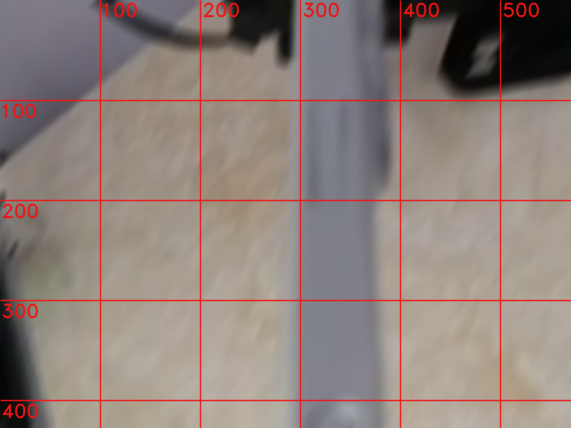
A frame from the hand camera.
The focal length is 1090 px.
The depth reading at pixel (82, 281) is 592 mm.
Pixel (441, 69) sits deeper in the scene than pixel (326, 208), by 421 mm.
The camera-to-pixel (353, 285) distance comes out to 88 mm.
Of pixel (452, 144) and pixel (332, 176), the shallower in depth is pixel (332, 176).
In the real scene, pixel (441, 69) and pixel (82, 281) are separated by 227 mm, point to point.
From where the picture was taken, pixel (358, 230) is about 94 mm away.
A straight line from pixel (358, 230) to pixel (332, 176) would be 8 mm long.
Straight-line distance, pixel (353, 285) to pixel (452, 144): 410 mm.
